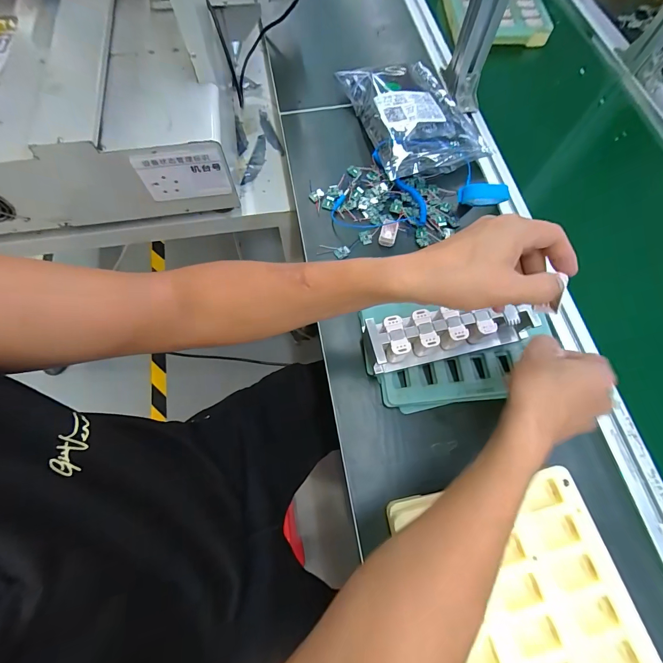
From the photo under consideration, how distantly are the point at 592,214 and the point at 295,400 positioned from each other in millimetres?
888

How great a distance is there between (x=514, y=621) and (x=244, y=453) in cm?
36.7

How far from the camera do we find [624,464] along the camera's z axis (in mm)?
371

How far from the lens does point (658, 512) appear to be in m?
0.363

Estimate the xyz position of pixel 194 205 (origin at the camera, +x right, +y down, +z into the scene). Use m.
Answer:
(-0.225, -0.208, 0.558)

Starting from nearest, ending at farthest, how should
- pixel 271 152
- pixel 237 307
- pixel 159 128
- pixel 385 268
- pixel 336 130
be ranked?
pixel 385 268 → pixel 237 307 → pixel 159 128 → pixel 336 130 → pixel 271 152

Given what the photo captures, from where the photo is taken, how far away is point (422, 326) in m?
0.375

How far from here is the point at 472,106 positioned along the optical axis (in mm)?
601

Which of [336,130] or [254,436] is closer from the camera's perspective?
[254,436]

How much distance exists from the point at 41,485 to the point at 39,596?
54 millimetres

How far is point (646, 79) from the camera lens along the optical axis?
0.612 metres

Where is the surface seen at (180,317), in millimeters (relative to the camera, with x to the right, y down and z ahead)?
(-127, -12, 286)

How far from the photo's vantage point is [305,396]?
55.3 centimetres

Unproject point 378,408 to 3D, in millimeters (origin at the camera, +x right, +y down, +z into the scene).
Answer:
(56, 91, 400)

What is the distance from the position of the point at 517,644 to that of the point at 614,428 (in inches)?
9.98

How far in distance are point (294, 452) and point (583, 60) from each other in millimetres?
909

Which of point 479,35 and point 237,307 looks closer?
point 237,307

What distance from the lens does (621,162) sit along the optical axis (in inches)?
30.04

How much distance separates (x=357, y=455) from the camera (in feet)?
1.258

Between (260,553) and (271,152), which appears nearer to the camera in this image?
(260,553)

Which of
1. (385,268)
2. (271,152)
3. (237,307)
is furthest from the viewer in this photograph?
(271,152)

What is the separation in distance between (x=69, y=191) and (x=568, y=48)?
3.041 ft

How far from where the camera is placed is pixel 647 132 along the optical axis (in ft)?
2.316
